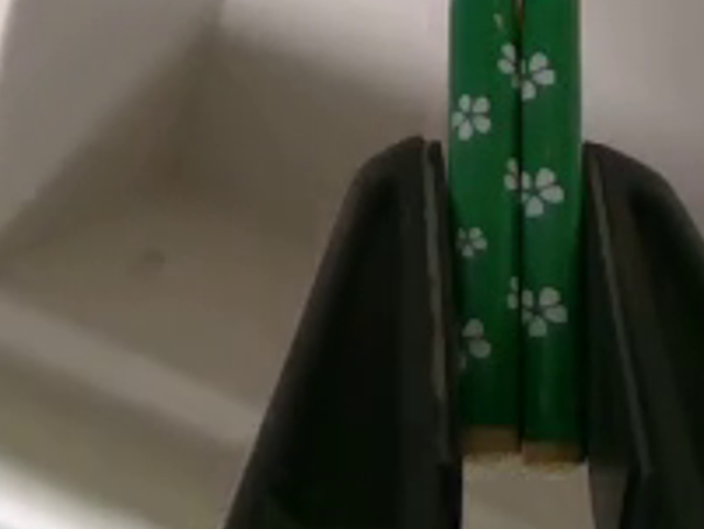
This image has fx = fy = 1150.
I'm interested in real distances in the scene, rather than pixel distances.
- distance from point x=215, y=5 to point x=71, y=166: 8.9 centimeters
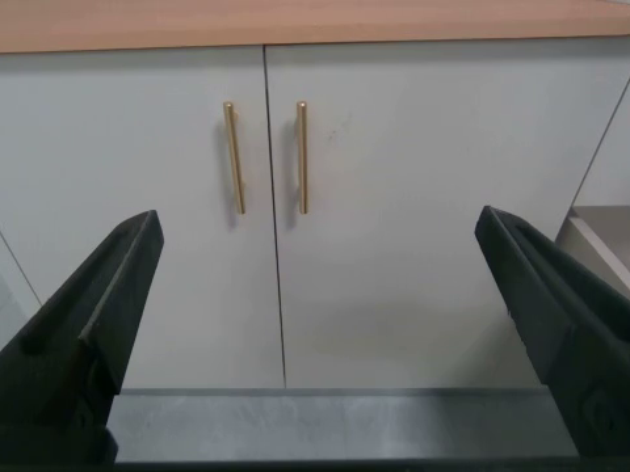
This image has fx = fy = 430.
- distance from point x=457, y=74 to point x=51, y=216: 54.4 centimeters
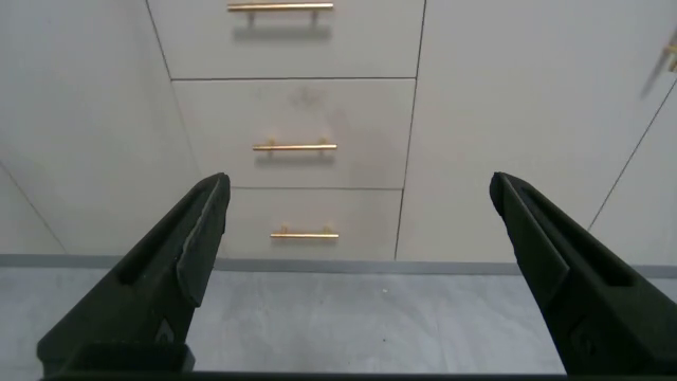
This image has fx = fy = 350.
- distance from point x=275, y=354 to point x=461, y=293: 44.9 centimeters
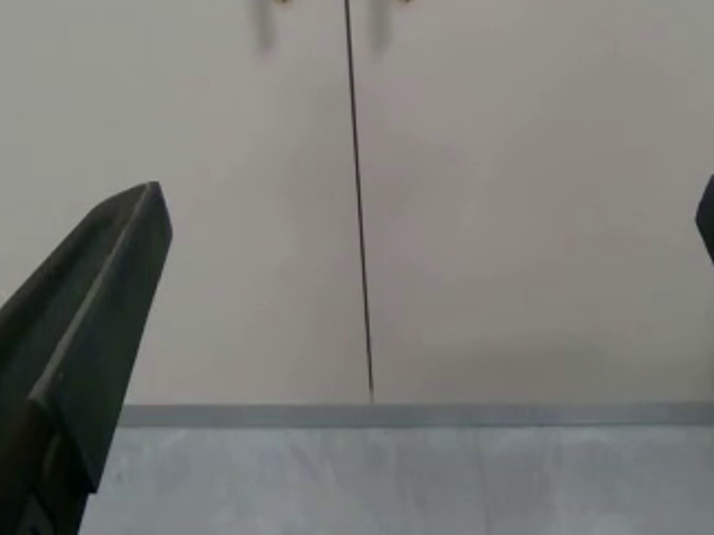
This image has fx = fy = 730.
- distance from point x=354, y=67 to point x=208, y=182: 15.7 centimeters
